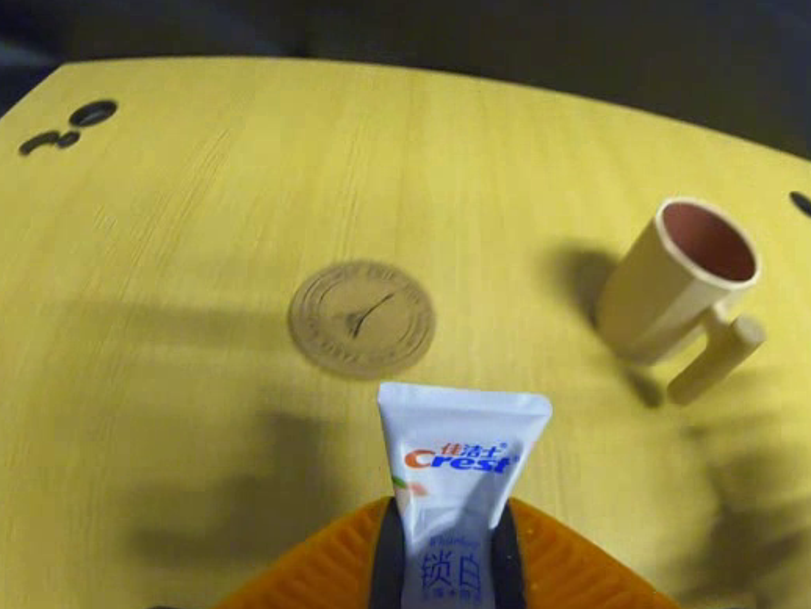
I'd like to know the width of the round coaster. Tell me briefly. Answer: 9.5 centimeters or so.
At what distance from the camera does the cup appear? Answer in a sentence. Answer: The camera is 24.7 centimeters from the cup.
Seen from the camera, which is farther off, the round coaster or the white toothpaste tube? Tell me briefly. Answer: The round coaster, I'd say.
